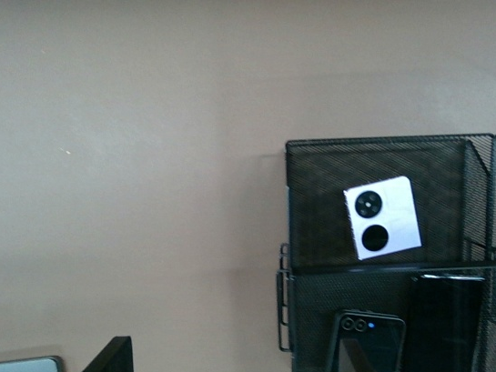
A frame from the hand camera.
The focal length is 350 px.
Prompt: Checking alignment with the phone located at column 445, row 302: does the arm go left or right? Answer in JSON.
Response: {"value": "right"}

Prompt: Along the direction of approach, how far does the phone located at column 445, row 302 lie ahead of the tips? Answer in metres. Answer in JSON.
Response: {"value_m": 0.186}

